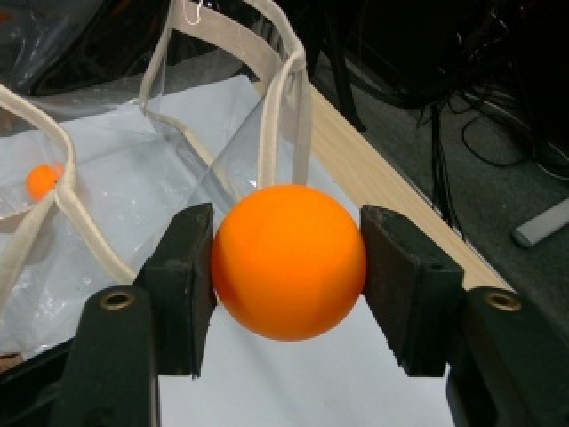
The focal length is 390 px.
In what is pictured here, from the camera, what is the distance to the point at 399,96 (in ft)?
5.188

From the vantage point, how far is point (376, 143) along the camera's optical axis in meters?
1.449

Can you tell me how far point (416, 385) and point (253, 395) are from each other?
133 millimetres

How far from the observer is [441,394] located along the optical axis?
320 mm

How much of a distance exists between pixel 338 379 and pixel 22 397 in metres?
0.285

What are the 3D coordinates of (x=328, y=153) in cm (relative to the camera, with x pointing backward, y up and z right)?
(-48.4, 7.4, 5.3)

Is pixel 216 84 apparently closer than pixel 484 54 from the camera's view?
Yes

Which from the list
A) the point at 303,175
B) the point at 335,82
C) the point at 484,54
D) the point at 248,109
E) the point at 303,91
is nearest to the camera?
the point at 303,91

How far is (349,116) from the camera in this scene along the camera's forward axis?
147.1 cm

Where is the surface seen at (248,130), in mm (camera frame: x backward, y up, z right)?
(-212, 46, -20)

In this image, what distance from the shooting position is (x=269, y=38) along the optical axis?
0.289 m

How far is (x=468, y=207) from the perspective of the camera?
134.4 centimetres

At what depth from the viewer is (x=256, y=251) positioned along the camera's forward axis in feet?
0.274

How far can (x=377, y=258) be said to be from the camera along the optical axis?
8.9 cm

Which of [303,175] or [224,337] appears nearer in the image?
[303,175]

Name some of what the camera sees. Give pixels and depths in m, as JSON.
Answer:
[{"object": "orange ball", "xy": [288, 260], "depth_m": 0.082}]

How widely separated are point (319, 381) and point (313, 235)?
0.257 meters

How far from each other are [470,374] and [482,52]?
6.340ft
